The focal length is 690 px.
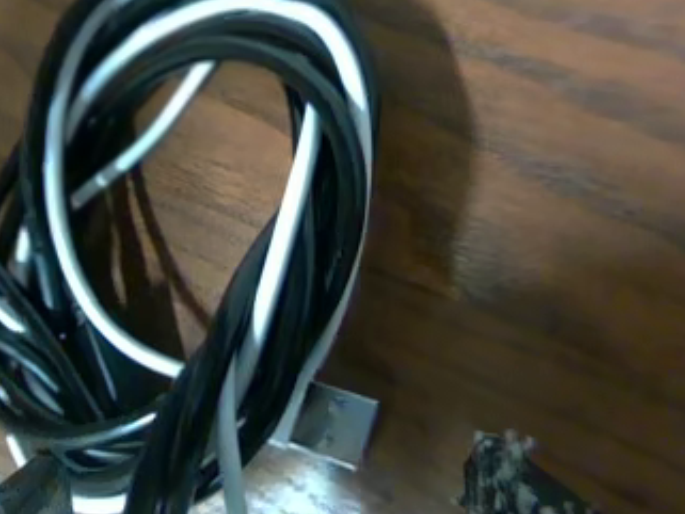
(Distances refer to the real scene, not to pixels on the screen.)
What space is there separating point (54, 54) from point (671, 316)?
11.8 centimetres

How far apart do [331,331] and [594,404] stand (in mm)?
41

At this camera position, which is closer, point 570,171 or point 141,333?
point 570,171

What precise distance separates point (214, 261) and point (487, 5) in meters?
0.067

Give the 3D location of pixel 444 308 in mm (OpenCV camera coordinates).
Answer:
(16, 9, 118)

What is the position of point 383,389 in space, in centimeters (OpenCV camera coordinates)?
(0.7, 2.3, 12.0)

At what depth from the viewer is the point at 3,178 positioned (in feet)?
0.485

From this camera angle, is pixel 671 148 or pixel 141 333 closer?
pixel 671 148

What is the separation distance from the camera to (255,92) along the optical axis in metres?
0.136

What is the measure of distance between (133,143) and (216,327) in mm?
58

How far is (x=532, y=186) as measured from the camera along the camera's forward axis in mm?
115

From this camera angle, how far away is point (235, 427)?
0.346 ft

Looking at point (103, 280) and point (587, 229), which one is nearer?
point (587, 229)

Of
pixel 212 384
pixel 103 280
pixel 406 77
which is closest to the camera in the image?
pixel 212 384

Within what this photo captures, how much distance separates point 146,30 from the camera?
0.130 m

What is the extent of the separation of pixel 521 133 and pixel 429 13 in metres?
0.027

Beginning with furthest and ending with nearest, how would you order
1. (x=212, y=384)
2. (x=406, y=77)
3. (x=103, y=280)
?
(x=103, y=280), (x=406, y=77), (x=212, y=384)

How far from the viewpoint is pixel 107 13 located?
0.133 m

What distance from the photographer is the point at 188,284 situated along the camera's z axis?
0.137 meters

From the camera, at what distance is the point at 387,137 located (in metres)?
0.125

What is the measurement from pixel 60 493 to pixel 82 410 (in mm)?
44

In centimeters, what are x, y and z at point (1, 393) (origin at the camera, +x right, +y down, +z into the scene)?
(-7.1, 2.8, 13.5)

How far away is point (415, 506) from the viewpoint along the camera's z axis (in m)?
0.116
